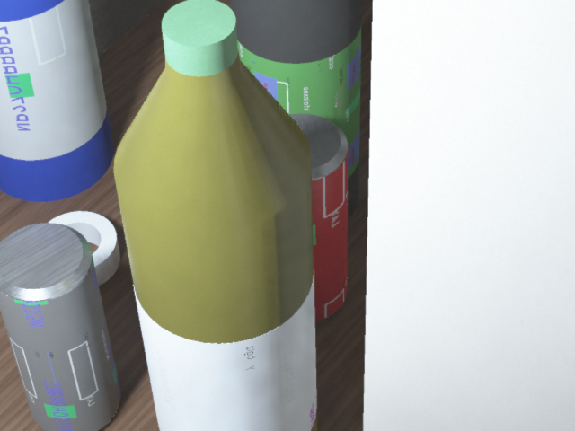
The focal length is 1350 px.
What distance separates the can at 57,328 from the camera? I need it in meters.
Around 0.701m.
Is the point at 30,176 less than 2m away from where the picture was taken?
Yes.
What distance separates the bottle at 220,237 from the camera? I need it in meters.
Around 0.575m.
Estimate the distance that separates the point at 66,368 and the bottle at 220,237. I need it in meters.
The distance is about 0.191m.
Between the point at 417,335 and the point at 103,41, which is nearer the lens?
Pretty sure it's the point at 417,335.
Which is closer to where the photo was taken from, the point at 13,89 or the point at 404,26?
That would be the point at 404,26.
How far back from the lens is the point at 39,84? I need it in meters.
Around 0.833m.
